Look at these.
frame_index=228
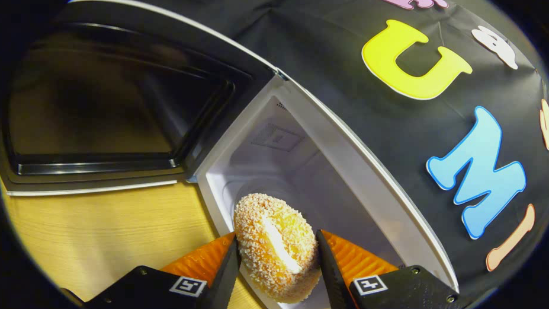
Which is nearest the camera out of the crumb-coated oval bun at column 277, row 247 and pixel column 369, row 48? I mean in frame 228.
The crumb-coated oval bun at column 277, row 247, by the look of it.
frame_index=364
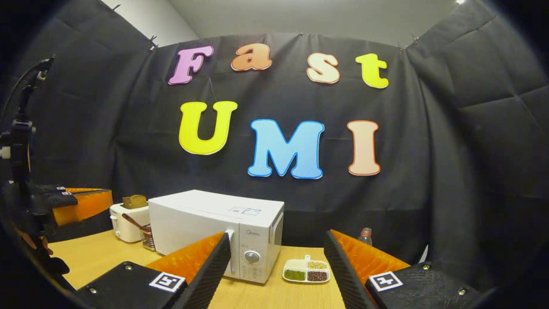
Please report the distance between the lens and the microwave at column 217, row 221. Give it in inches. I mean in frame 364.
Depth: 17.5 inches.
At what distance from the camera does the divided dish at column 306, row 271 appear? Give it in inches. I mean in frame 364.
Estimated at 19.6 inches.
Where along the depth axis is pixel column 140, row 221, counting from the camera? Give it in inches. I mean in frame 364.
Somewhere near 21.8 inches.
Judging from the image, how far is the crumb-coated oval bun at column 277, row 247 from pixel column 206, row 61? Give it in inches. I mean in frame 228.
Around 6.6 inches, point to point.
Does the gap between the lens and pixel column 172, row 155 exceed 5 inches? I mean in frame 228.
Yes.
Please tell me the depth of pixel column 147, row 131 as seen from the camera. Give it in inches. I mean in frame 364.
Around 37.0 inches.
